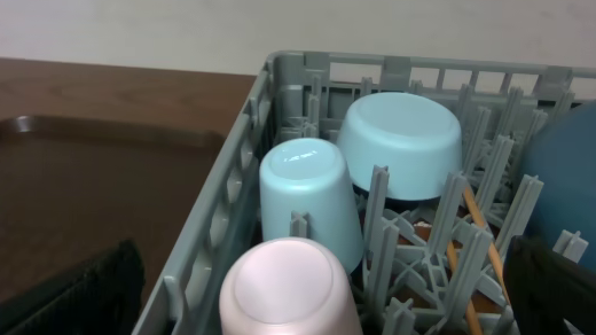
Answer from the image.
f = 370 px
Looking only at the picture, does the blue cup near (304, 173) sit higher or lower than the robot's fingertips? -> higher
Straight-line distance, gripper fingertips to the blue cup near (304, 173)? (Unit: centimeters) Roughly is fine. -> approx. 13cm
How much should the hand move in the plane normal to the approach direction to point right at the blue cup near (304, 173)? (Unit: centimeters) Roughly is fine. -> left 1cm, down 5cm
